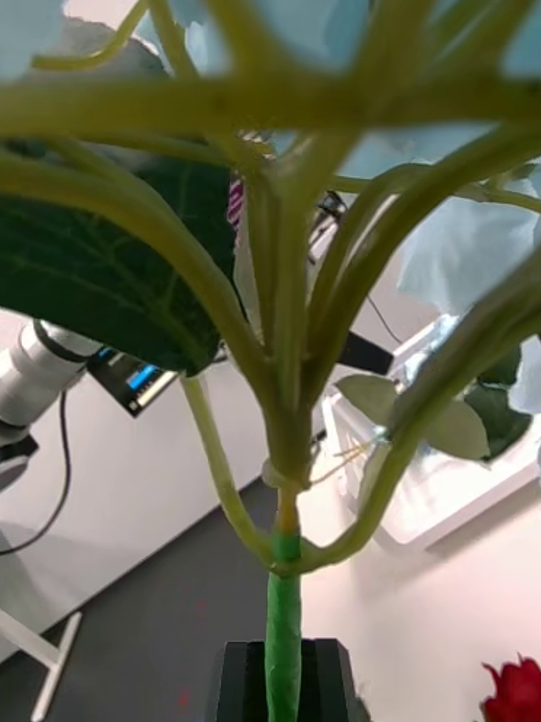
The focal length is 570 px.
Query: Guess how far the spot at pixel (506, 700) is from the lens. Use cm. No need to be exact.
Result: 42cm
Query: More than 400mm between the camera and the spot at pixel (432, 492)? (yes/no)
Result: yes
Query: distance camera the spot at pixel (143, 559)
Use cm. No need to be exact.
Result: 295cm
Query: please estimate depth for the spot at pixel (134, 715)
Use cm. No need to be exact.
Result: 207cm
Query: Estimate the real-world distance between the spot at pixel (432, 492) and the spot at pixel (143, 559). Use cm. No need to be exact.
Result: 254cm
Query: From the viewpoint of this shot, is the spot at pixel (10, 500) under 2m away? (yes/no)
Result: no
